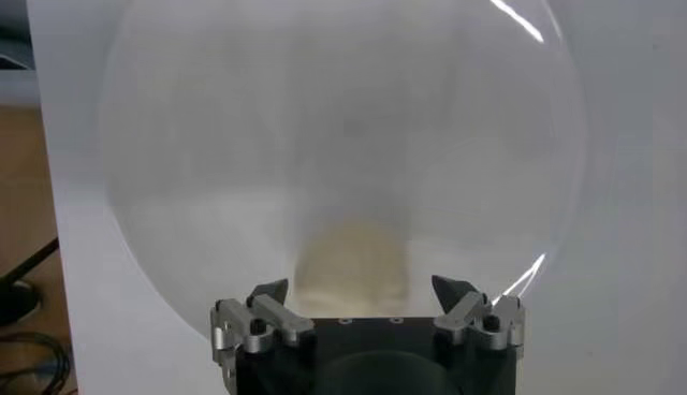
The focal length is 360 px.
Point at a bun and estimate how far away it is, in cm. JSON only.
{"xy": [352, 265], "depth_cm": 26.0}
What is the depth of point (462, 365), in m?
0.14
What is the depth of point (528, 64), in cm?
23.5
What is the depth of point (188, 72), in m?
0.22
